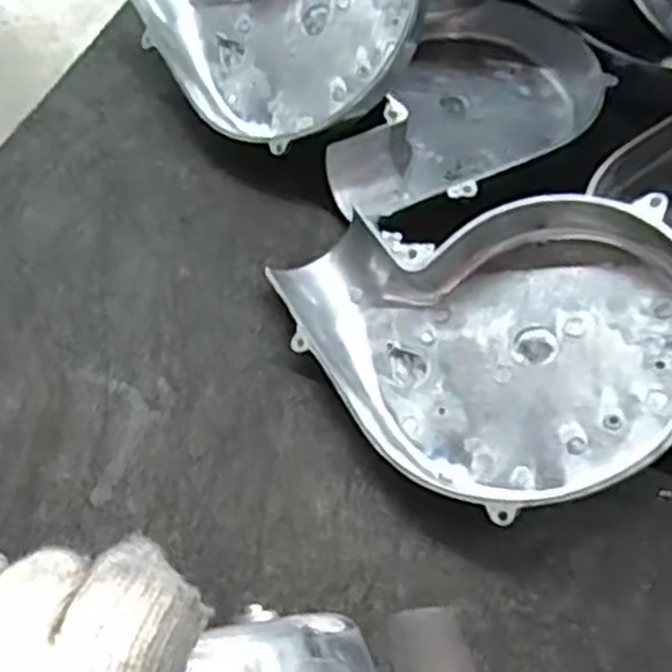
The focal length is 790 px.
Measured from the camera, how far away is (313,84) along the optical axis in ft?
1.673

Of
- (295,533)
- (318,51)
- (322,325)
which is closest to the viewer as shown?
(295,533)

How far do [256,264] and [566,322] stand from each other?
17.0 cm

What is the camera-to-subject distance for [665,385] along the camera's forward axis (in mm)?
386

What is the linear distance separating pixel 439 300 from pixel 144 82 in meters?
0.282

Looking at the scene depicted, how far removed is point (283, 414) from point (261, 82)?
0.754ft

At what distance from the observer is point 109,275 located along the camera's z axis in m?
0.459

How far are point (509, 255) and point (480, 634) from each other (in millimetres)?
185

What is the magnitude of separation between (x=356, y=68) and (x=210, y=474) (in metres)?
0.262

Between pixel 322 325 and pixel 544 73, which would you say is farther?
pixel 544 73

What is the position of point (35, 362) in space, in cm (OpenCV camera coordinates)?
(-16.7, 1.5, 41.7)

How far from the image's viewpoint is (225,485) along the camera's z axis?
39.5cm

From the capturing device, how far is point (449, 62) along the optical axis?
58.0cm

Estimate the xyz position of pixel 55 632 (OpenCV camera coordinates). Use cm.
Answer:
(-5.5, 5.9, 14.6)

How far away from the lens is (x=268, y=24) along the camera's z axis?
0.528m

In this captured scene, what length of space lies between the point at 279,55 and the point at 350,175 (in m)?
0.094

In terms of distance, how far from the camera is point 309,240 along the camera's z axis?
1.618 feet

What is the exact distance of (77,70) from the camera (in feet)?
1.847

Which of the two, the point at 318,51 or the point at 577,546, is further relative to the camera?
the point at 318,51

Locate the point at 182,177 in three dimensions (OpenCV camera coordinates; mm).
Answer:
(-101, -102, 508)

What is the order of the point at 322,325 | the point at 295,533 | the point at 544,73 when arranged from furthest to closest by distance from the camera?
the point at 544,73
the point at 322,325
the point at 295,533

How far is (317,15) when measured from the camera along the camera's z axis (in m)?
0.512
